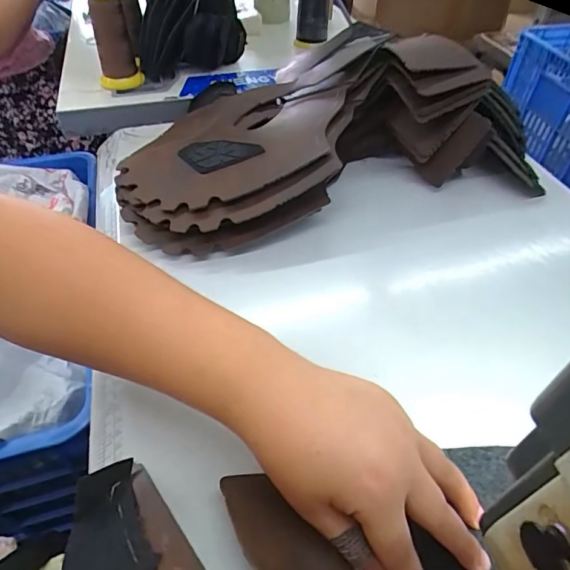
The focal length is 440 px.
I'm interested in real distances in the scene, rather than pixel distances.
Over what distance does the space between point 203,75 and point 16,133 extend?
52.3 centimetres

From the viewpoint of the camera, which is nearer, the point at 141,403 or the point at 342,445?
the point at 342,445

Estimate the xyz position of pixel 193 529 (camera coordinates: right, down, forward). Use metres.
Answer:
(-0.053, 0.142, 0.256)

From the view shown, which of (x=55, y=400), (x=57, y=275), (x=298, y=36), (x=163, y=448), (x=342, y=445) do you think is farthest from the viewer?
(x=298, y=36)

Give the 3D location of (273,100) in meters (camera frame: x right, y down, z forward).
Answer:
(-0.014, -0.212, 0.507)

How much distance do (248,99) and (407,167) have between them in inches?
7.94

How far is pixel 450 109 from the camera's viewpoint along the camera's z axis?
0.445 m

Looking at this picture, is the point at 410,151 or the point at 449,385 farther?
the point at 449,385

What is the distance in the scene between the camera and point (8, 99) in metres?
0.889

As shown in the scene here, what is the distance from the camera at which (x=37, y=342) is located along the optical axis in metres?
0.262

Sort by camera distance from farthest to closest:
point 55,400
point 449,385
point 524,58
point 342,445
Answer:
point 524,58, point 449,385, point 55,400, point 342,445

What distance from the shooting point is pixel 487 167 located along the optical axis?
496 millimetres

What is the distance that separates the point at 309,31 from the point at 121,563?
77.6cm

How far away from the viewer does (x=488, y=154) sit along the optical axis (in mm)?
476

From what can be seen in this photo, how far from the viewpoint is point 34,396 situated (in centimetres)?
47.9

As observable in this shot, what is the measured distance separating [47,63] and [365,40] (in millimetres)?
761

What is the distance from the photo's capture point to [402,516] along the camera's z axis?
21.2 cm

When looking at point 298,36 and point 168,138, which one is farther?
point 298,36

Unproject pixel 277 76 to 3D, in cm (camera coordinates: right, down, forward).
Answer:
(-1.1, -29.0, 61.3)

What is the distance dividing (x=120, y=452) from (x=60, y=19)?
131.9cm

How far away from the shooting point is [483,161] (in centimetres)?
48.4

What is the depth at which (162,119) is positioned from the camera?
1.905 ft

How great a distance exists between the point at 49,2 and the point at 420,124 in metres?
1.241
